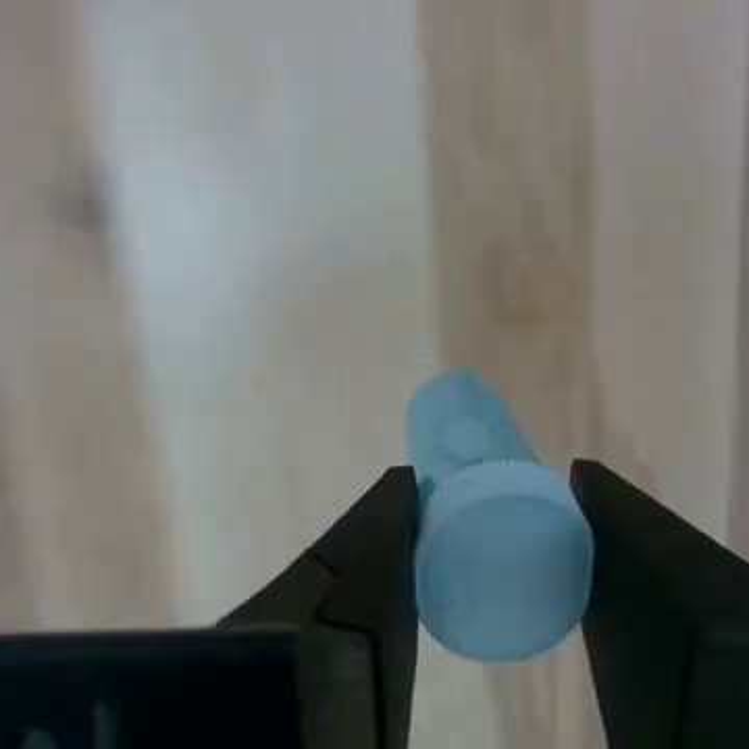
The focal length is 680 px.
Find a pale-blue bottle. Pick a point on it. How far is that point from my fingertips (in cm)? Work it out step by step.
Where the fingertips would meet: pixel (485, 500), depth ≈ 11.0 cm
Pale-blue bottle: pixel (492, 544), depth ≈ 8.5 cm
Forward = object depth - fingertip depth = 8.5 - 11.0 = -2.5 cm
Right of the fingertips ≈ -0.1 cm
Down from the fingertips ≈ 0.1 cm
Total distance = √(forward² + right² + down²) = √((-2.5)² + (-0.1)² + 0.1²) = 2.5 cm
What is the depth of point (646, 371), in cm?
20.8
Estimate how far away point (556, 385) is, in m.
0.208
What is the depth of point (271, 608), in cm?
6.2
